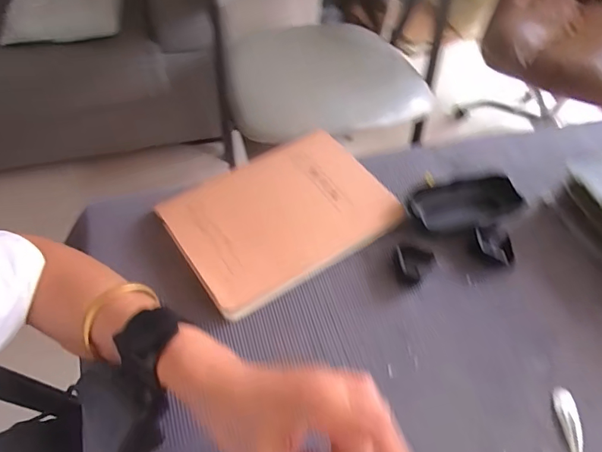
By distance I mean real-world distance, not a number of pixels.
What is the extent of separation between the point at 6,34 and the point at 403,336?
127.2 cm

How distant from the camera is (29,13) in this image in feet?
3.74

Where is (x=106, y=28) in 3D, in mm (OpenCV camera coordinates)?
(-516, -521, 1153)

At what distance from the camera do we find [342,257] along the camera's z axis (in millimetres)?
409

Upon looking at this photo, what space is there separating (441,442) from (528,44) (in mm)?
1065

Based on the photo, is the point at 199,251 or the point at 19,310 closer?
the point at 19,310

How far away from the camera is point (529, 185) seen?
48.5 cm

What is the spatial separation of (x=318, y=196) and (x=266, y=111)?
811mm

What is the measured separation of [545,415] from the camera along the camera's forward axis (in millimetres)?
347

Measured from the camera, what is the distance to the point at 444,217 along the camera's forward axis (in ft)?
1.42

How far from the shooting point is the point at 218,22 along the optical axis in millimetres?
1011

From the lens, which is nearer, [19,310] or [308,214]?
[19,310]

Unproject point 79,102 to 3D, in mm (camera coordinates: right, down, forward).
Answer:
(-597, -333, 1174)

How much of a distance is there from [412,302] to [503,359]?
8.1 centimetres

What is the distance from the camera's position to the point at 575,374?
1.206 ft

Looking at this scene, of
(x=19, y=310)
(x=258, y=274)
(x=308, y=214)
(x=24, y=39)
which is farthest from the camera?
(x=24, y=39)

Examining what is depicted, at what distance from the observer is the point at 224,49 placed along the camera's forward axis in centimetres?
110.1

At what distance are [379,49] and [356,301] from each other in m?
0.95

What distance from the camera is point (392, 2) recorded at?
1.52m

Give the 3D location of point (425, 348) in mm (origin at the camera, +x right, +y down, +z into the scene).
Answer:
(100, 100, 370)

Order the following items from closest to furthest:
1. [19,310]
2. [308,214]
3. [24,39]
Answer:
[19,310]
[308,214]
[24,39]

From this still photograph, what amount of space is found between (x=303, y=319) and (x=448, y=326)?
4.80 inches

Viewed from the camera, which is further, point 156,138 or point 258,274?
point 156,138
